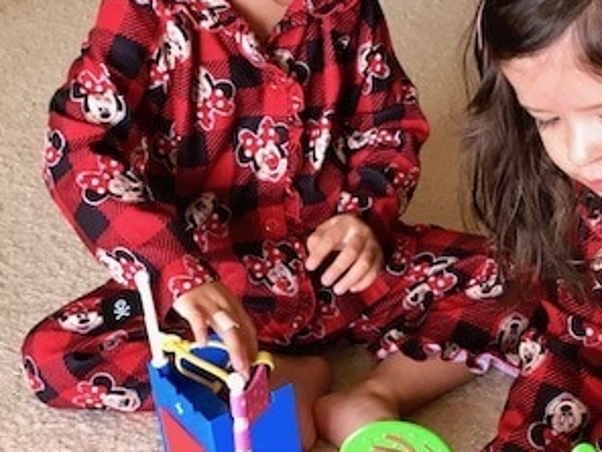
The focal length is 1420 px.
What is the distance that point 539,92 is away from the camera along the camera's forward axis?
2.60ft

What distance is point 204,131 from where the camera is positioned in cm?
107

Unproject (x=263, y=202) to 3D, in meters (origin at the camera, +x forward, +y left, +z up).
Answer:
(1.10, 0.03, 0.02)

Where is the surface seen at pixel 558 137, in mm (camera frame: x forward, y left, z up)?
(805, -147, 51)

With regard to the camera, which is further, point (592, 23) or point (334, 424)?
point (334, 424)

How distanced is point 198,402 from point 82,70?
0.28 m

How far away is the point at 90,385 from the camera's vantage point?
1033 mm

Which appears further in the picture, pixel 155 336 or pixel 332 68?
pixel 332 68

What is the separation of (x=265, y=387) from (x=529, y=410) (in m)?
0.20

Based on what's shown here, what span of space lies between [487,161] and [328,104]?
7.4 inches

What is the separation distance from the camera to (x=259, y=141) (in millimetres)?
1075

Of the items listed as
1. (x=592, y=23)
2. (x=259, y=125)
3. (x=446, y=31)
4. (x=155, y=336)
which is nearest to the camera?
(x=592, y=23)

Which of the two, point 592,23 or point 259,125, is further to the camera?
point 259,125

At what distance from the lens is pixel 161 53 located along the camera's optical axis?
1.04 metres

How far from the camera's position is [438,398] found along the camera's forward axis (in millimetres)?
1064

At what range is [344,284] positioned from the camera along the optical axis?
103cm

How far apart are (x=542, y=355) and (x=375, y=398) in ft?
0.40

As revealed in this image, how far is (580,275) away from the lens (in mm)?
952

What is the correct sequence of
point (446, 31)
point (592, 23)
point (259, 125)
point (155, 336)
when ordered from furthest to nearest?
point (446, 31) > point (259, 125) > point (155, 336) > point (592, 23)

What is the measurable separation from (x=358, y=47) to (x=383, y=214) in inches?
5.2

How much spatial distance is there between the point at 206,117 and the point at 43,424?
256 mm

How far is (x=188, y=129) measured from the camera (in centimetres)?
106

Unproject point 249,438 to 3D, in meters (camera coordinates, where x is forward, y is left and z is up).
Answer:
(0.82, 0.03, -0.12)
